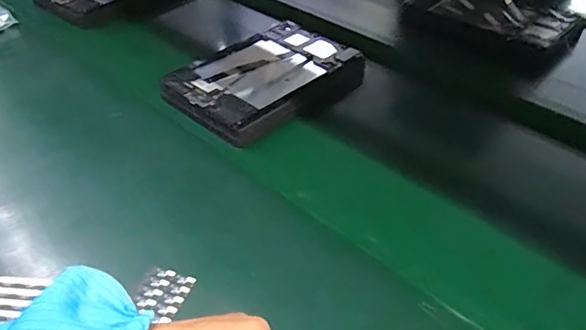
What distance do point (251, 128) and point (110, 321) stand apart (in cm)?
30.5

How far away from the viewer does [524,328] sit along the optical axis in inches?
15.00

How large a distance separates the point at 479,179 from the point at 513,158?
0.066 metres

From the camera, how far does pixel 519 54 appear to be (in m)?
0.713

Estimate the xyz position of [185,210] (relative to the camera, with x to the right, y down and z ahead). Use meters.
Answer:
(-0.106, 0.045, 0.476)

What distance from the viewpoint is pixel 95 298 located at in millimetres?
285

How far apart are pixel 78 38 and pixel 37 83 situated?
0.183 meters

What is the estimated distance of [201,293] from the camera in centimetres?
40.8

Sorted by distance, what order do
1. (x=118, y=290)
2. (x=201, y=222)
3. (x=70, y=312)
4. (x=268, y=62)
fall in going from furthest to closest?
(x=268, y=62)
(x=201, y=222)
(x=118, y=290)
(x=70, y=312)

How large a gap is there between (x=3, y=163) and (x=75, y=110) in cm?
10.5

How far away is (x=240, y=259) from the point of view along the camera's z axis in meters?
0.434

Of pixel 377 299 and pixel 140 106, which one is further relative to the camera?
pixel 140 106

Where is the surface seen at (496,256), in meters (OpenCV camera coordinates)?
(0.184, 0.082, 0.437)

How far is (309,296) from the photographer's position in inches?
16.08

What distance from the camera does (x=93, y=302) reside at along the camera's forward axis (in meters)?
0.283

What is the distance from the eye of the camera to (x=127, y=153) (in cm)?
53.5

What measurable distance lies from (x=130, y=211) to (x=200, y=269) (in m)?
0.100

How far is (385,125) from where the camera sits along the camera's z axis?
0.820 meters

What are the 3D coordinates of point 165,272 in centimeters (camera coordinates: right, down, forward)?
(-11.0, 9.3, 41.8)

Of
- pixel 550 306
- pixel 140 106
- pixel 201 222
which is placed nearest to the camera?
pixel 550 306

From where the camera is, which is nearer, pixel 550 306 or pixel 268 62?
pixel 550 306

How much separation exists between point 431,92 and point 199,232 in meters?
0.483

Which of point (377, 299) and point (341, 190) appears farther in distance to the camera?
point (341, 190)
